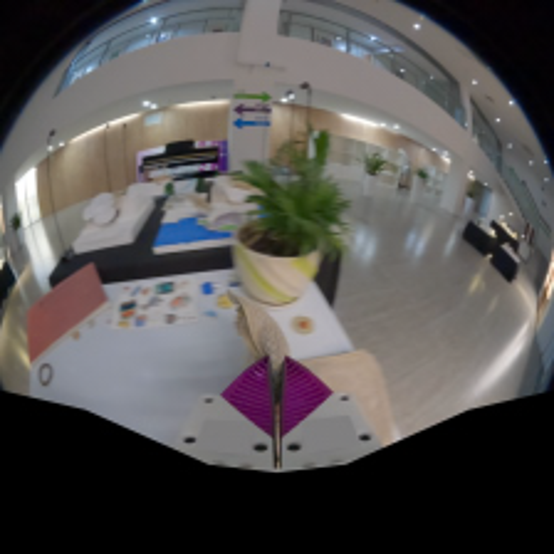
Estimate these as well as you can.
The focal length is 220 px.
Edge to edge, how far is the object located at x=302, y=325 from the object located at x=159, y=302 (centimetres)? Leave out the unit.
20.3
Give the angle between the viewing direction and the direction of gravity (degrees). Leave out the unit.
52
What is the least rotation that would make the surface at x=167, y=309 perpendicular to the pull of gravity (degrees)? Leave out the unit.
0
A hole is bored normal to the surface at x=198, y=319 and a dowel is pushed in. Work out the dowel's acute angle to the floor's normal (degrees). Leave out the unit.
0
